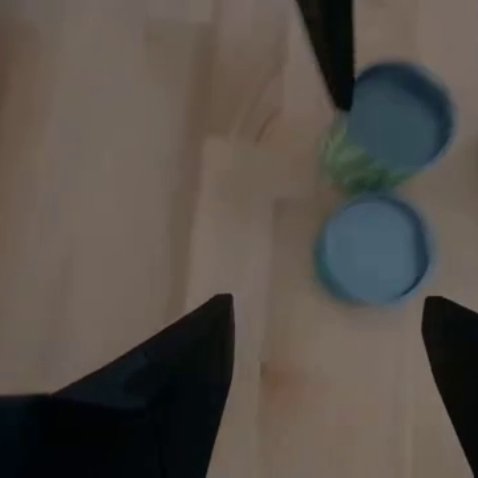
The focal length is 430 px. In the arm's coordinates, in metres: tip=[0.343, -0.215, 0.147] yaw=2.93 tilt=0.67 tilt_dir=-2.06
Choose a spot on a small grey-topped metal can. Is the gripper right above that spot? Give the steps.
Small grey-topped metal can: at (389, 138)
Where the gripper would land: (261, 348)
Gap right in the image: about 0.059 m
Gap up in the image: about 0.106 m
Image right, in the arm's axes = (cos(yaw), sin(yaw)) = (cos(2.93), sin(2.93)) = (-0.978, 0.210)
Image up, in the arm's axes = (-sin(yaw), cos(yaw)) = (-0.210, -0.978)
Move = gap right * image right + gap up * image up = 0.059 * (-0.978, 0.210) + 0.106 * (-0.210, -0.978) = (-0.080, -0.091) m
Goal = tip + move = (0.343, -0.215) + (-0.080, -0.091) = (0.263, -0.306) m
Length of the move = sqrt((-0.080)^2 + (-0.091)^2) = 0.121 m
Lined up (within 0.02 m)? 0.121 >= 0.02, so no
